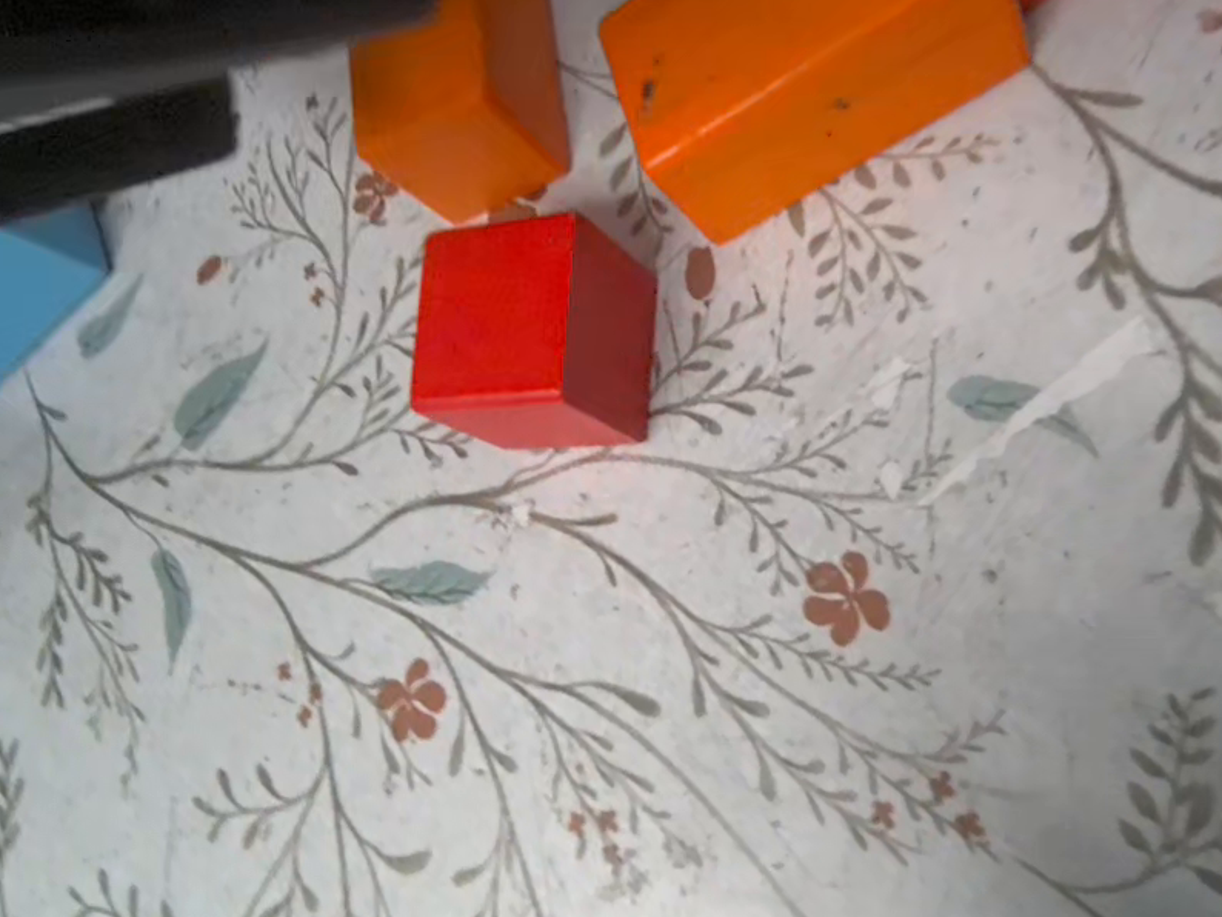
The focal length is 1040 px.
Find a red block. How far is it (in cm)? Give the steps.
Position in the image: (533, 311)
Endpoints: (417, 323), (652, 339)
Apparent size = √((652 - 417)² + (339 - 323)²) = 236 px
Real size ≈ 4.0 cm
Distance from the camera = focal length · real size / apparent size = 1040 · 4.0 / 236 = 17.6 cm
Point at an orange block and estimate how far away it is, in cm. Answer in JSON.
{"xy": [830, 30], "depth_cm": 15.2}
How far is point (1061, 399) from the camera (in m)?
0.159
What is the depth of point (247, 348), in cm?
23.3
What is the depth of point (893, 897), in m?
0.158
